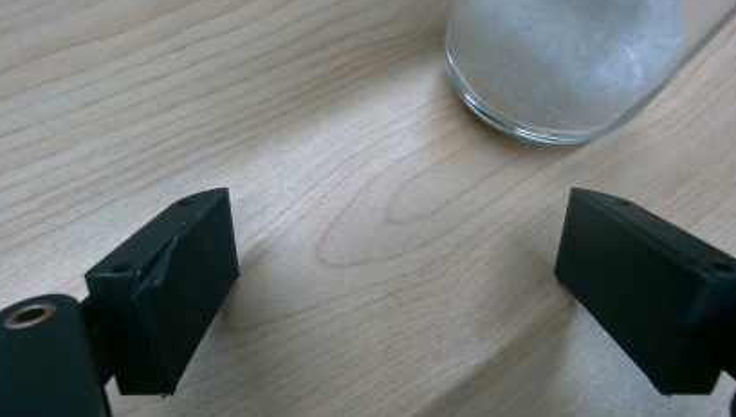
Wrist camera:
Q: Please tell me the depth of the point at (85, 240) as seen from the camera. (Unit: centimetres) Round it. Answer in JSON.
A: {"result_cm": 14}
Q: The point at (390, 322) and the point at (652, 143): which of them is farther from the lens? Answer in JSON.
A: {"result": "point at (652, 143)"}
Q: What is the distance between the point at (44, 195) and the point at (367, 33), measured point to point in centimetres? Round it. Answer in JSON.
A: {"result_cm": 15}
